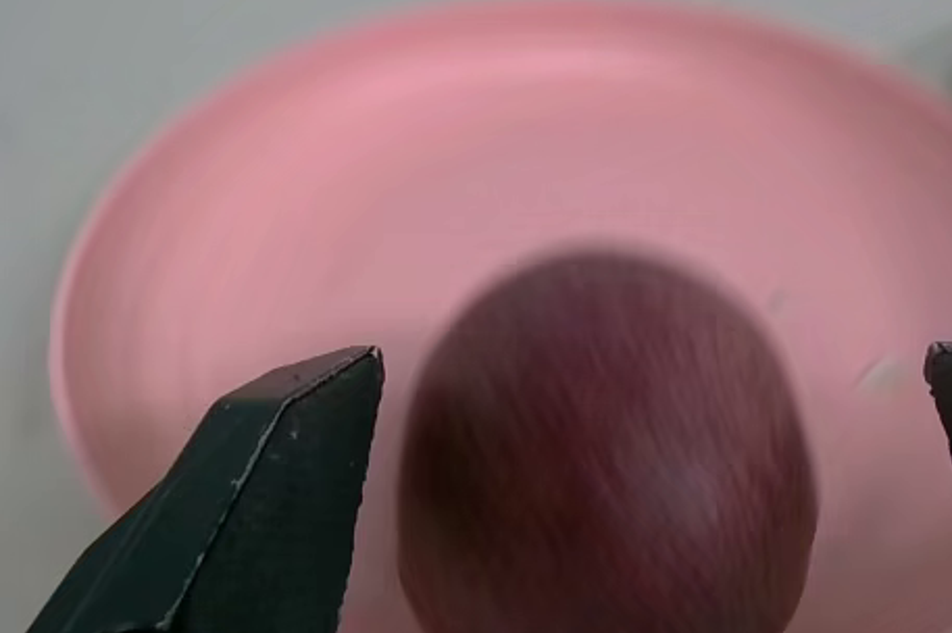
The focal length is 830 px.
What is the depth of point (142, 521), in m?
0.064
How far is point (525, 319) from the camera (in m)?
0.100
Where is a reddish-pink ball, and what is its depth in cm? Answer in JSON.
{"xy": [605, 517], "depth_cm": 8.9}
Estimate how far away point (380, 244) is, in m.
0.191
